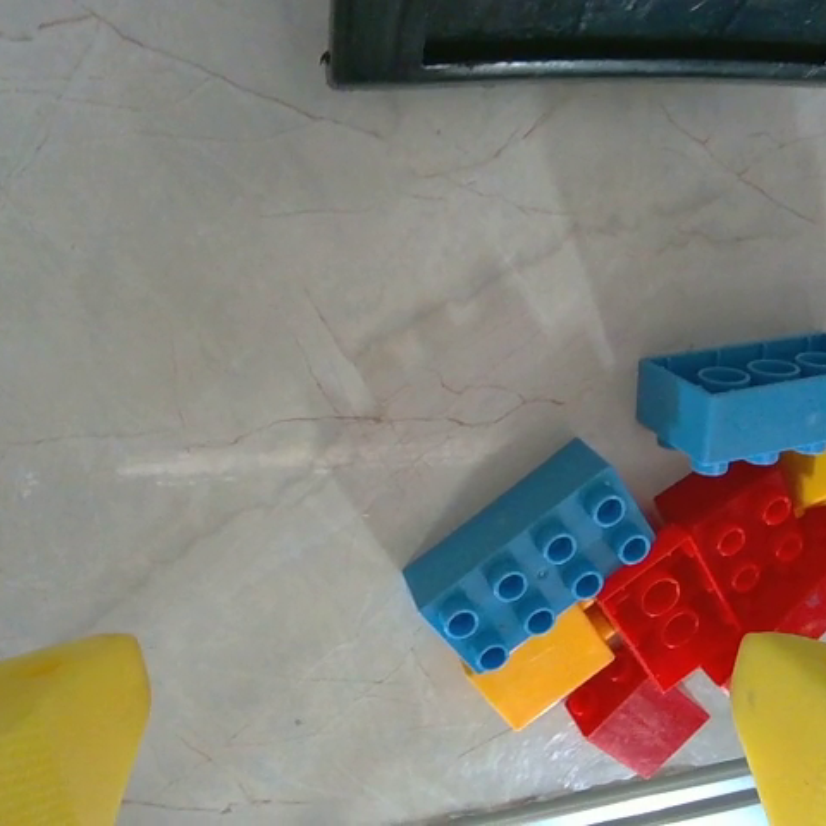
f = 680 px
lateral correction for the blue lego at (537,554) = right
gripper advance to level with the blue lego at (537,554) = 7.6 cm
